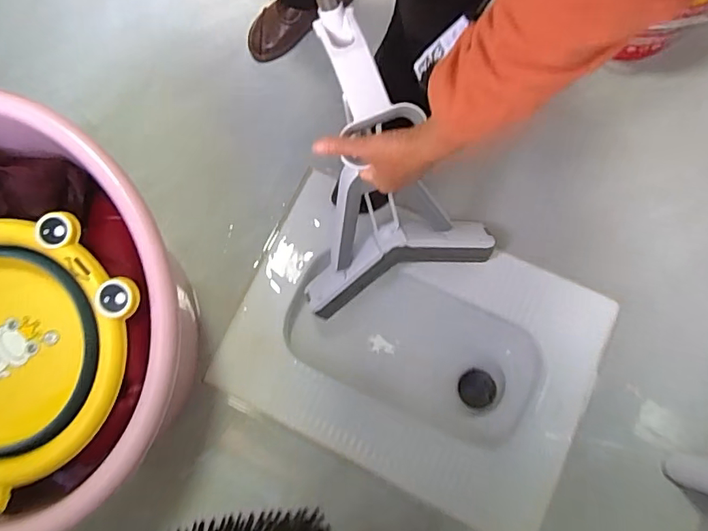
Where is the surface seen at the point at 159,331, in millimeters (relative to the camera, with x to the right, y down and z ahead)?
(-238, 80, 608)

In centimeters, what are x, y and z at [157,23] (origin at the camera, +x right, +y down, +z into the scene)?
(-43.5, -53.4, 106.7)

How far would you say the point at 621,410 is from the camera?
943 millimetres

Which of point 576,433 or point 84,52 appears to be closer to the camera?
point 576,433

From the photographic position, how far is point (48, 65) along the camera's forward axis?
1.032 metres

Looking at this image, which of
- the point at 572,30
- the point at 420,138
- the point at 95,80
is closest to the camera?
the point at 572,30

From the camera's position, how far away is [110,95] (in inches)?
40.19

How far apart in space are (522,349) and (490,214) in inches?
10.56

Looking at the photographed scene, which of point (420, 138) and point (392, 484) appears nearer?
point (420, 138)

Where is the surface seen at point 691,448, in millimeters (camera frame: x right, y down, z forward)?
(538, 292, 900)

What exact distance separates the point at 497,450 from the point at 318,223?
0.507 m

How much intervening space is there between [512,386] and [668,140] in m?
0.582

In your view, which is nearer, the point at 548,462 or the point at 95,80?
the point at 548,462

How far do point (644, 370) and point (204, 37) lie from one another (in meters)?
1.072

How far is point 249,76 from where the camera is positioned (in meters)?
1.027

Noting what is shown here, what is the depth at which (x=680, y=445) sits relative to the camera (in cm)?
90.9

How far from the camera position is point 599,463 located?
0.904 metres

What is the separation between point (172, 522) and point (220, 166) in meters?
0.644

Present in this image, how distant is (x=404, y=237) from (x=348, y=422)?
1.112 ft

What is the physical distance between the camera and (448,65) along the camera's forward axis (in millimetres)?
395

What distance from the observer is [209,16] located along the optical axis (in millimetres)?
1069

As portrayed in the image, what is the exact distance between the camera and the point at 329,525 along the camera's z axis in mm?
859

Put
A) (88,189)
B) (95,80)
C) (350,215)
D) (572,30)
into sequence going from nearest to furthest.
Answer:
1. (572,30)
2. (88,189)
3. (350,215)
4. (95,80)
